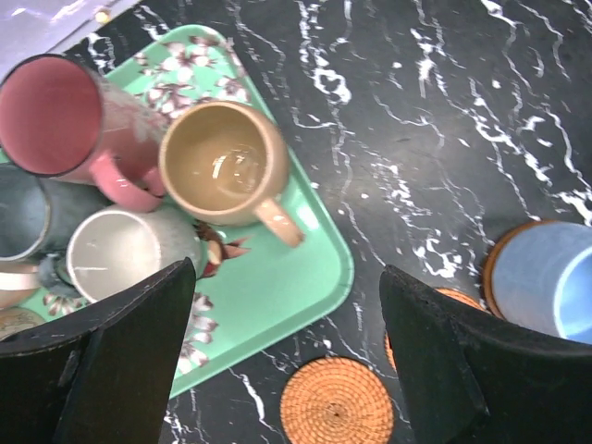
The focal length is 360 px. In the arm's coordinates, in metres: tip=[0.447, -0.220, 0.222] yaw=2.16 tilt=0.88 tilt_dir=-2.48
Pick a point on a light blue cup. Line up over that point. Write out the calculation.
Light blue cup: at (541, 277)
Where the gripper would land: (309, 244)
Offset right in the picture ≈ 0.169 m
Offset up in the picture ≈ -0.018 m
Picture right, in the arm's axes = (cos(yaw), sin(yaw)) = (cos(2.16), sin(2.16)) = (-0.556, 0.831)
Picture up, in the arm's axes = (-sin(yaw), cos(yaw)) = (-0.831, -0.556)
Move = offset right × picture right + offset up × picture up = 0.169 × (-0.556, 0.831) + (-0.018) × (-0.831, -0.556) = (-0.079, 0.150) m
New position = tip + move = (0.447, -0.220) + (-0.079, 0.150) = (0.368, -0.070) m
Length of the move = √((-0.079)² + 0.150²) = 0.170 m
Already lined up (within 0.02 m)? 0.170 ≥ 0.02, so no
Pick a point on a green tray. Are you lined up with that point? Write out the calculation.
Green tray: at (274, 289)
Where the gripper would land: (309, 244)
Offset right in the picture ≈ -0.033 m
Offset up in the picture ≈ -0.043 m
Picture right, in the arm's axes = (cos(yaw), sin(yaw)) = (cos(2.16), sin(2.16)) = (-0.556, 0.831)
Picture up, in the arm's axes = (-sin(yaw), cos(yaw)) = (-0.831, -0.556)
Move = offset right × picture right + offset up × picture up = -0.033 × (-0.556, 0.831) + (-0.043) × (-0.831, -0.556) = (0.054, -0.004) m
New position = tip + move = (0.447, -0.220) + (0.054, -0.004) = (0.501, -0.224) m
Length of the move = √(0.054² + (-0.004)²) = 0.054 m
Lined up (within 0.02 m)? 0.054 ≥ 0.02, so no
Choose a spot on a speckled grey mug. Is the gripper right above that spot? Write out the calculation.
Speckled grey mug: at (31, 222)
Where the gripper would land: (309, 244)
Offset right in the picture ≈ -0.274 m
Offset up in the picture ≈ 0.022 m
Picture right, in the arm's axes = (cos(yaw), sin(yaw)) = (cos(2.16), sin(2.16)) = (-0.556, 0.831)
Picture up, in the arm's axes = (-sin(yaw), cos(yaw)) = (-0.831, -0.556)
Move = offset right × picture right + offset up × picture up = -0.274 × (-0.556, 0.831) + 0.022 × (-0.831, -0.556) = (0.134, -0.240) m
New position = tip + move = (0.447, -0.220) + (0.134, -0.240) = (0.581, -0.460) m
Length of the move = √(0.134² + (-0.240)²) = 0.275 m
Lined up (within 0.02 m)? 0.275 ≥ 0.02, so no
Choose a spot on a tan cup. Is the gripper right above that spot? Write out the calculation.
Tan cup: at (216, 129)
Where the gripper would land: (309, 244)
Offset right in the picture ≈ -0.074 m
Offset up in the picture ≈ 0.099 m
Picture right, in the arm's axes = (cos(yaw), sin(yaw)) = (cos(2.16), sin(2.16)) = (-0.556, 0.831)
Picture up, in the arm's axes = (-sin(yaw), cos(yaw)) = (-0.831, -0.556)
Move = offset right × picture right + offset up × picture up = -0.074 × (-0.556, 0.831) + 0.099 × (-0.831, -0.556) = (-0.041, -0.117) m
New position = tip + move = (0.447, -0.220) + (-0.041, -0.117) = (0.406, -0.337) m
Length of the move = √((-0.041)² + (-0.117)²) = 0.124 m
Lined up (within 0.02 m)? 0.124 ≥ 0.02, so no
